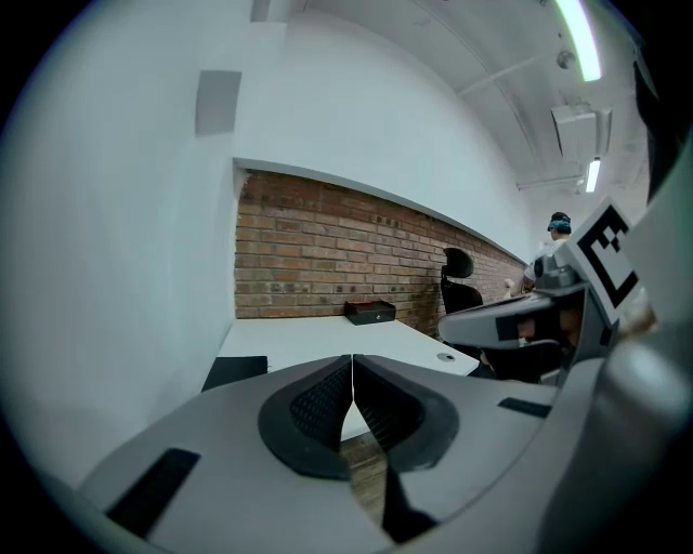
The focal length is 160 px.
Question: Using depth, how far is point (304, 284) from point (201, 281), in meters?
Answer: 0.450

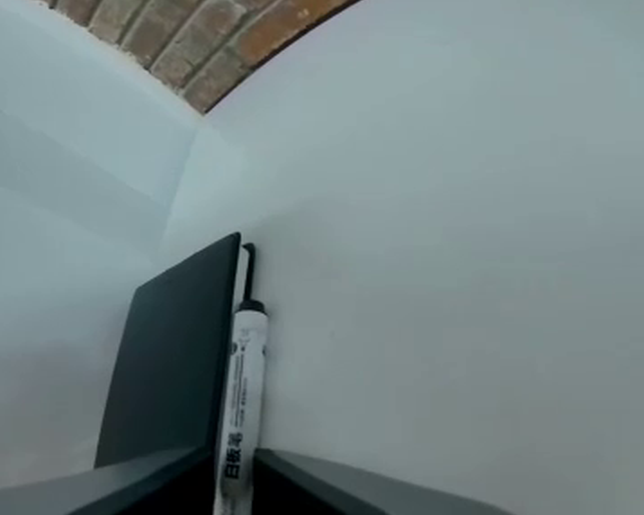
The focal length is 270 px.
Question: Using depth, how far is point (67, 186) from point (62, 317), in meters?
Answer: 0.148

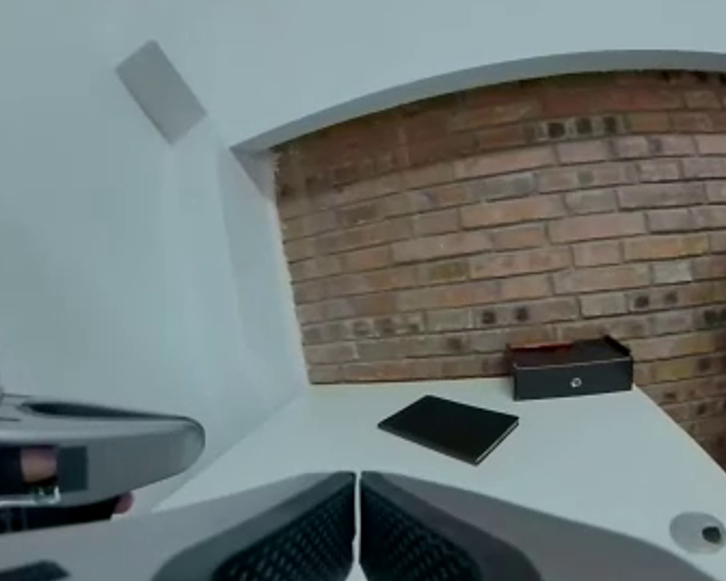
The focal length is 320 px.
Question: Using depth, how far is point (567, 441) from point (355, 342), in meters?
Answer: 0.556

